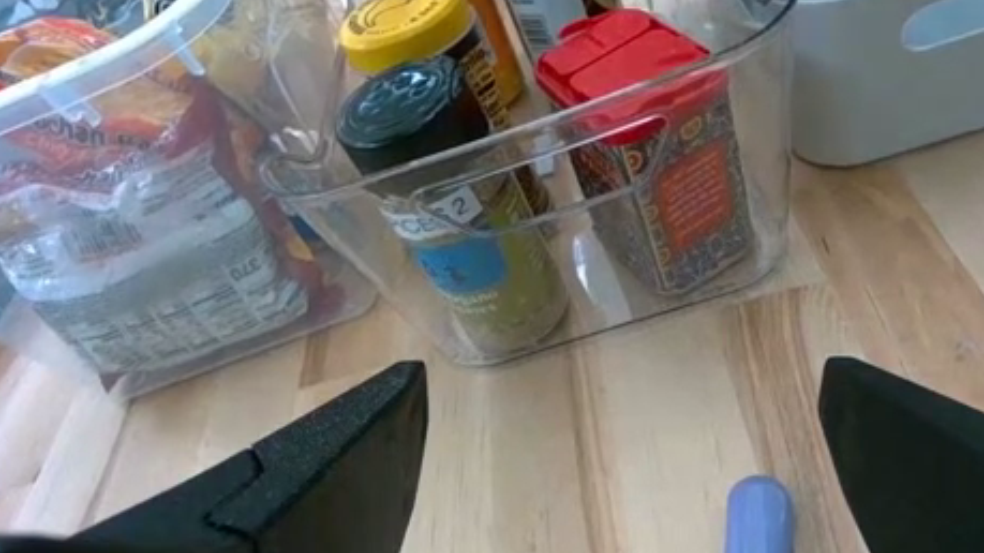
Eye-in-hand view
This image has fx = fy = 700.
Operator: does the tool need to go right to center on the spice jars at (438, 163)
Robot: no
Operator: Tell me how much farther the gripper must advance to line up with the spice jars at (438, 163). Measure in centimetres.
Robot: 8.9 centimetres
